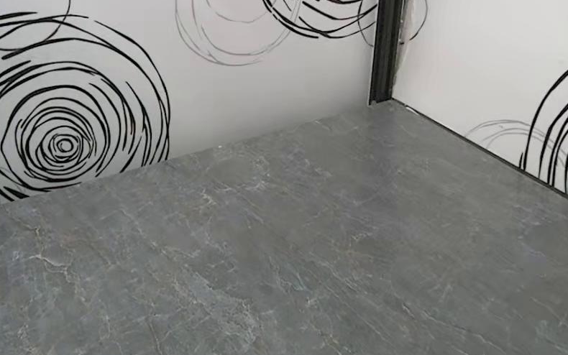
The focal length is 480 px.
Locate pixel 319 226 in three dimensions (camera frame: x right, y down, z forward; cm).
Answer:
(3.9, 4.9, 55.0)

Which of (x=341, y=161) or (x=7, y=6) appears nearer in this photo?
(x=7, y=6)

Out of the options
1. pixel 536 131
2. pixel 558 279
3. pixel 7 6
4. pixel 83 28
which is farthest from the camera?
pixel 536 131

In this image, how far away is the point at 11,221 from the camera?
54.0 cm

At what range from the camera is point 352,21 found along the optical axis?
0.80 m

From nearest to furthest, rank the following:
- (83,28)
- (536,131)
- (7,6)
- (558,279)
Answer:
1. (558,279)
2. (7,6)
3. (83,28)
4. (536,131)

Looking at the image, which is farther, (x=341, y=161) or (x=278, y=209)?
(x=341, y=161)

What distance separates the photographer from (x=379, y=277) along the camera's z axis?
49.0 centimetres

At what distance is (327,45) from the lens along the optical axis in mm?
794

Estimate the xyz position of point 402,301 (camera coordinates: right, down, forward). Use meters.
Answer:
(0.110, 0.106, 0.466)

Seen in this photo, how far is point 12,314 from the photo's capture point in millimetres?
439

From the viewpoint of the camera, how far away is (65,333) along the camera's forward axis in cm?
42.4

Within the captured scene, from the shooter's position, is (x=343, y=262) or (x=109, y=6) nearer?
(x=343, y=262)

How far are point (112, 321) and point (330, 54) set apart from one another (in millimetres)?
536

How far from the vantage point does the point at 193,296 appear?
18.20 inches

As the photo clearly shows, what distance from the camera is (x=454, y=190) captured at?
61.2 centimetres

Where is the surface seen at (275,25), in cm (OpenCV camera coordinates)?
(-1.4, -22.2, 72.9)

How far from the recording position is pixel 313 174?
63.7 cm

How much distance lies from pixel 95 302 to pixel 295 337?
185 mm

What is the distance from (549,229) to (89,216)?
1.698ft

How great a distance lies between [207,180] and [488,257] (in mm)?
334

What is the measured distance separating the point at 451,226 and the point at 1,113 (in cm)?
55.8

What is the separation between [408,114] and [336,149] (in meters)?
0.17
